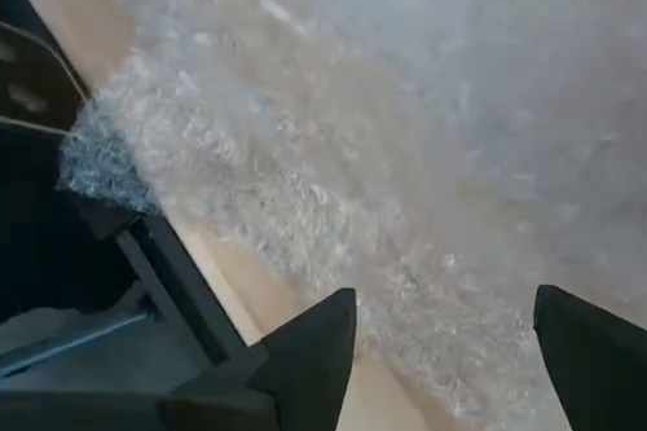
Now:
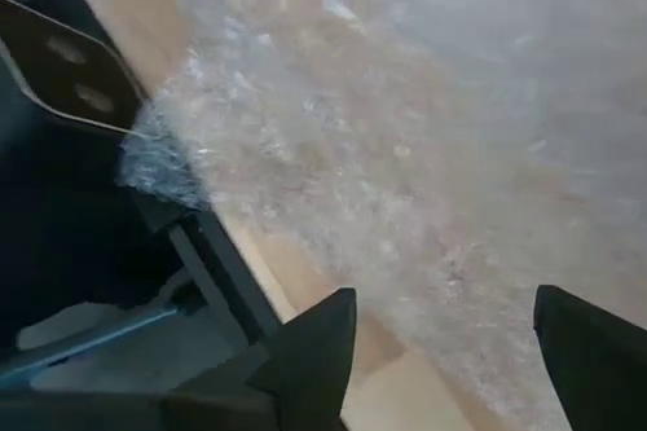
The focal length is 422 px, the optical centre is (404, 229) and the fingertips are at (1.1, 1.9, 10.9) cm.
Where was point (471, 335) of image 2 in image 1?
[428, 338]
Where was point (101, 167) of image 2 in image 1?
[40, 171]
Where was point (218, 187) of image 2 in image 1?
[166, 190]
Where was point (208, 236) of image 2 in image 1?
[159, 240]
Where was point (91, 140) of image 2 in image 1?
[28, 143]
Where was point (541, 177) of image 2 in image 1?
[485, 182]
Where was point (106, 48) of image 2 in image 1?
[48, 48]
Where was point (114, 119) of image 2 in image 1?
[52, 121]
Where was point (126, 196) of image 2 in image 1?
[68, 201]
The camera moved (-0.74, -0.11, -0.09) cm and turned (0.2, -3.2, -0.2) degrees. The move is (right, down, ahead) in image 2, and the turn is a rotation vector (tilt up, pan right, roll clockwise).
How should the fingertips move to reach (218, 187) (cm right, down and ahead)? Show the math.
In image 1: (166, 190)
Lens distortion: small
With the camera's turn undone = (166, 190) rotated by (-0.2, 3.2, 0.2) degrees = (196, 192)
Shift in x = 196 - 218 = -22 px
Pixels from centre = 196 - 404 = -208 px
Depth = (focal length * move right - pixels from centre * move ahead) / shift = (422 * (-0.74) - (-208) * (-0.09)) / (-22) = (-312.28 - 18.72) / (-22) = -331 / (-22) = 15.0 cm
Right of the camera = (x - centre x) * depth / focal length = (218 - 404) * 15.0 / 422 = -6.6 cm
Down from the camera = (y - centre y) * depth / focal length = (187 - 229) * 15.0 / 422 = -1.5 cm
From the fingertips = (right, down, depth) - fingertips = (-6.6, -1.5, 15.0) - (1.1, 1.9, 10.9) = (-7.7, -3.4, 4.1) cm
Between the fingers? no
